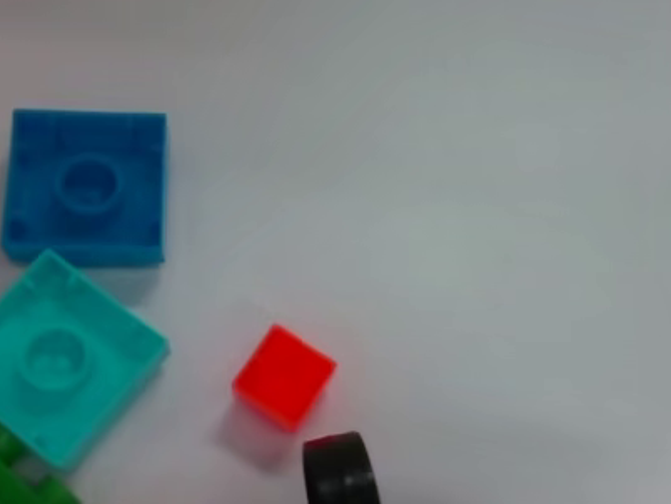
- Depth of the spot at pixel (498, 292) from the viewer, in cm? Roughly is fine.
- 23 cm
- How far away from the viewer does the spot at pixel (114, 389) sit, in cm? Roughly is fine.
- 21 cm
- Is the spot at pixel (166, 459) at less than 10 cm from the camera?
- no
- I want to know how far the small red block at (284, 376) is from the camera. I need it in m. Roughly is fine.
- 0.21 m
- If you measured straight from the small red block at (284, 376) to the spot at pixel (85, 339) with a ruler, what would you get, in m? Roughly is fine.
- 0.04 m
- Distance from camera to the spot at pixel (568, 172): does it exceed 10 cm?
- yes
